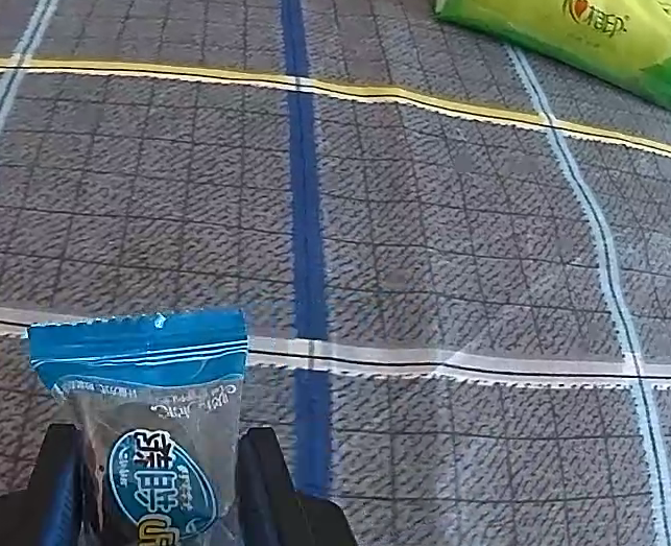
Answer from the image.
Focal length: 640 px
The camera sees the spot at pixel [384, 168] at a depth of 20.6 cm.
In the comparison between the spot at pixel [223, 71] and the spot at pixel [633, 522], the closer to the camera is the spot at pixel [633, 522].
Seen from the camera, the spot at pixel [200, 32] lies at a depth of 23.7 cm.
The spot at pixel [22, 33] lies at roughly 22.0 cm from the camera.
